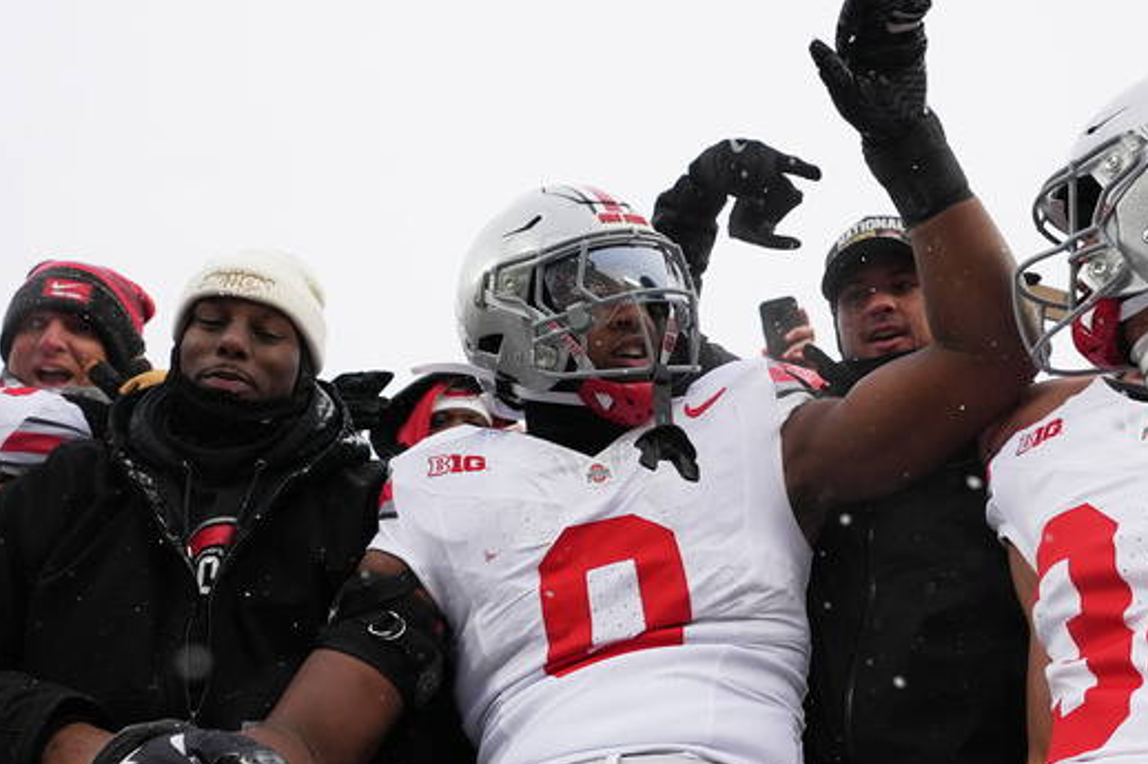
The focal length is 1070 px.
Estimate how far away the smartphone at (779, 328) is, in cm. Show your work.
Opposite edges: (780, 296), (780, 358)
Actual size across the line of sight ≈ 11.5 cm
Apparent size = 358 − 296 = 62 px
Distance = focal length × actual size ÷ apparent size = 1070 × 11.5 ÷ 62 = 198.5 cm
